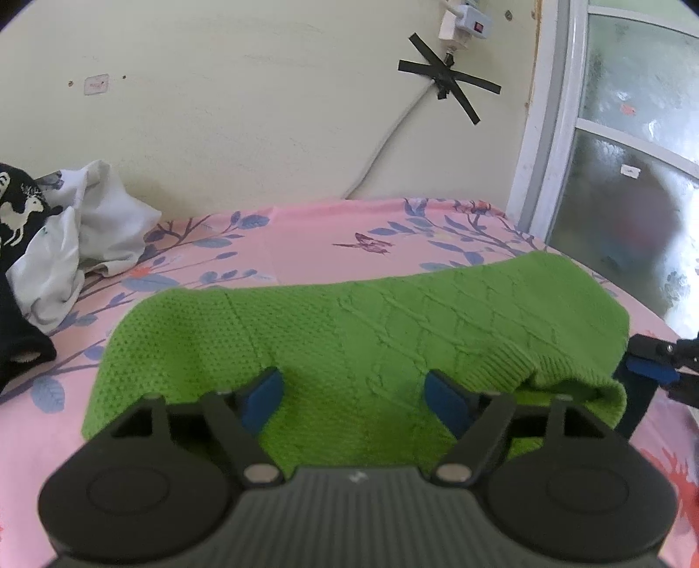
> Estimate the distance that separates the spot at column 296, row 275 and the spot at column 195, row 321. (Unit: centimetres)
Approximately 15.5 centimetres
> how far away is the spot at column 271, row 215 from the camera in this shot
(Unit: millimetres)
Approximately 425 millimetres
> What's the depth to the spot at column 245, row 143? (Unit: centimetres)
Approximately 36.3 centimetres
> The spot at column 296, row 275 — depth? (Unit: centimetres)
Approximately 29.8 centimetres
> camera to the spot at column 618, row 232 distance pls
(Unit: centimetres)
Approximately 44.1 centimetres
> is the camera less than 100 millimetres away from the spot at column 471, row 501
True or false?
True
